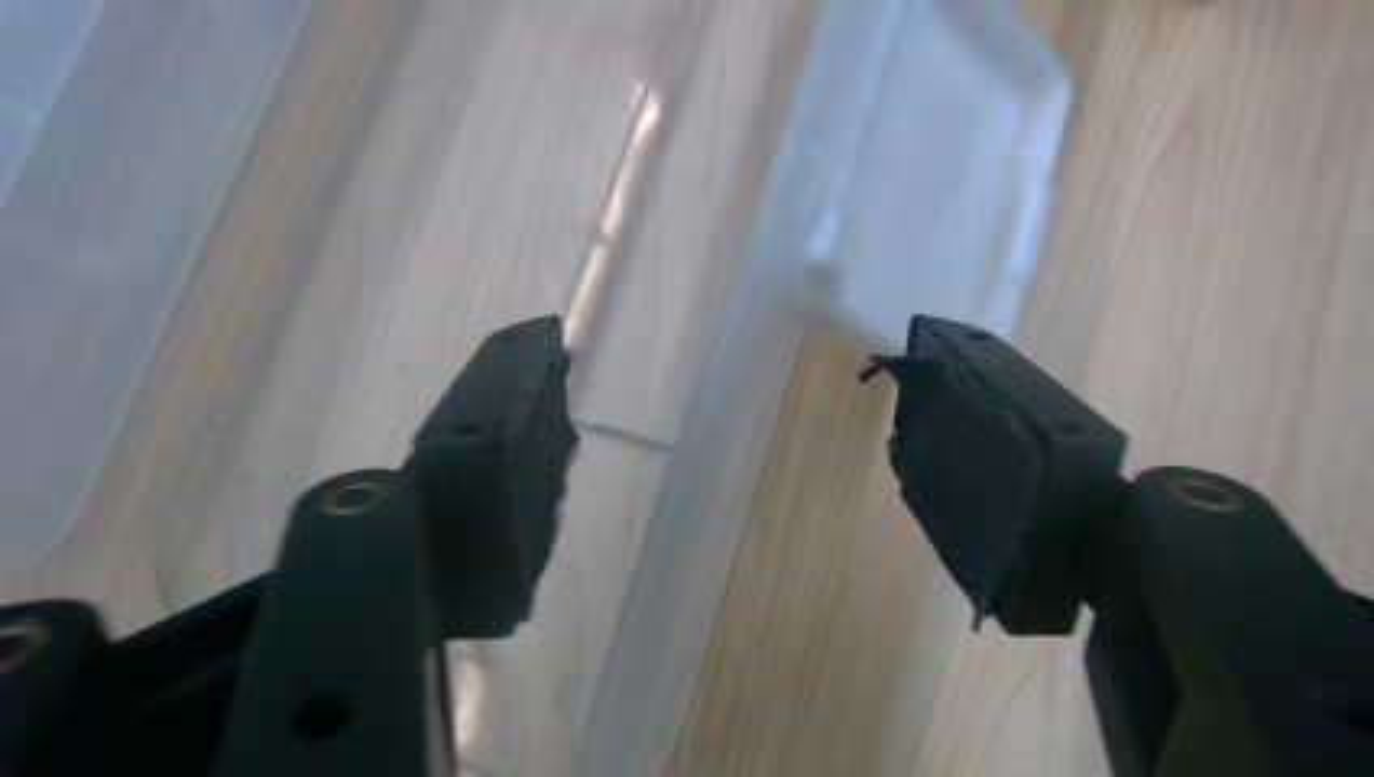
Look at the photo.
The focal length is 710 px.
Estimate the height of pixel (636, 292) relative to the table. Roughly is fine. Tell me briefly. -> It's 0 cm up.
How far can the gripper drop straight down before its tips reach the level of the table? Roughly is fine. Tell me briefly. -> The drop is 8 cm.
